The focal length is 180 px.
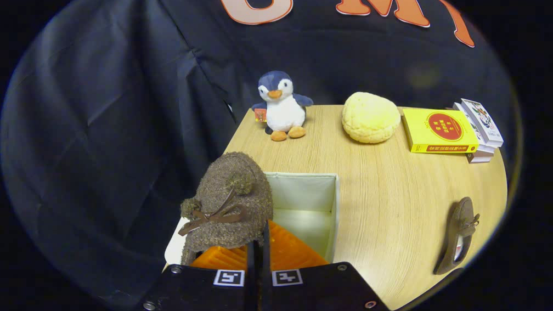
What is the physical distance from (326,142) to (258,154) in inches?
8.24

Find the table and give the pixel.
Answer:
[397, 202]

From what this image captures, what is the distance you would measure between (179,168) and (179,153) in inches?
3.37

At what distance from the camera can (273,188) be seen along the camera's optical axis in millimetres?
299

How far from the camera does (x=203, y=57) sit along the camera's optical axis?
68.6 centimetres

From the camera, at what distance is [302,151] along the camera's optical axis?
0.52 m

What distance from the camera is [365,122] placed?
41.4cm

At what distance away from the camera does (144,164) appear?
23.59 inches

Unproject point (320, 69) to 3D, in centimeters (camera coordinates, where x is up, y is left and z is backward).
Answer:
(37.6, -17.8, -61.2)

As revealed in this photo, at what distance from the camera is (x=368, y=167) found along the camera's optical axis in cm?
42.4

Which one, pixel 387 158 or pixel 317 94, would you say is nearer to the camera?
pixel 387 158

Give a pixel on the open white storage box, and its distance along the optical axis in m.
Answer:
(306,191), 0.285 m

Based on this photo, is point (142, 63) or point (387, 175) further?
point (142, 63)

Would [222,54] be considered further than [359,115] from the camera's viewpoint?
Yes

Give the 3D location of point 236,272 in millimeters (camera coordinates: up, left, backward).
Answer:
(-63, 17, -65)

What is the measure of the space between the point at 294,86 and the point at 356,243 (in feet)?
2.28

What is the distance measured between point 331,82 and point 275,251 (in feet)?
2.33

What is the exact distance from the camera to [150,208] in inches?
23.82

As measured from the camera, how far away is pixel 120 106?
1.525 ft
